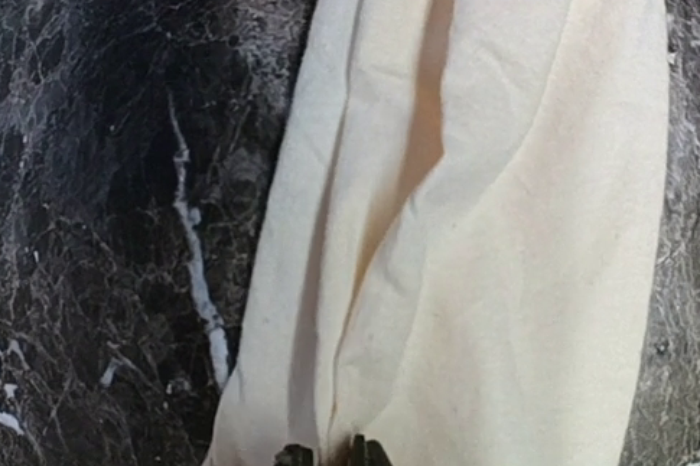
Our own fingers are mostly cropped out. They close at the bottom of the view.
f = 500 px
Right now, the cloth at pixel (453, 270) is 0.05 metres from the gripper tips.
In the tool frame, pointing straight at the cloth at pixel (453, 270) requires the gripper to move up.
